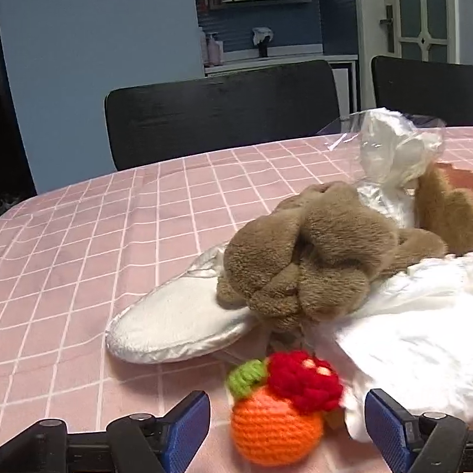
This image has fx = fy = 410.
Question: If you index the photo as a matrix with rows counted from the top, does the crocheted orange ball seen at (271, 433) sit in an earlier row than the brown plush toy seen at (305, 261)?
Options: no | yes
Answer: no

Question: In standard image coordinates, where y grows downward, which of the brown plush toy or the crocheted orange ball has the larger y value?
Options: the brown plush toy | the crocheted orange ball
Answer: the crocheted orange ball

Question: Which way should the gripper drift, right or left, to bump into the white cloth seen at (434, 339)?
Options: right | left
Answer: right

